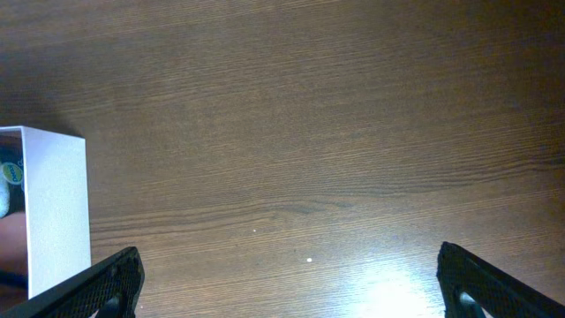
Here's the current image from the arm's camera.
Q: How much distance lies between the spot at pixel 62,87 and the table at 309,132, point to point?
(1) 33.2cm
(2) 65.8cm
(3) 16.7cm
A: (1) 33.2cm
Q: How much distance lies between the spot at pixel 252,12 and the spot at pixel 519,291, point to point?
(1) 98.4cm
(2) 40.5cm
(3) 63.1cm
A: (2) 40.5cm
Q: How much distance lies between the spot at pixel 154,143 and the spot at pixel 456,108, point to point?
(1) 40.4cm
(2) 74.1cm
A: (1) 40.4cm
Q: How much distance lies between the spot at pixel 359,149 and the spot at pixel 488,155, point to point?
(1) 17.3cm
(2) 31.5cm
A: (1) 17.3cm
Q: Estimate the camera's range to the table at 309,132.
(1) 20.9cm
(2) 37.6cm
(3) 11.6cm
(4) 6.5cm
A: (2) 37.6cm
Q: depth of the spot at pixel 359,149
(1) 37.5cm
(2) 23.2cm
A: (1) 37.5cm
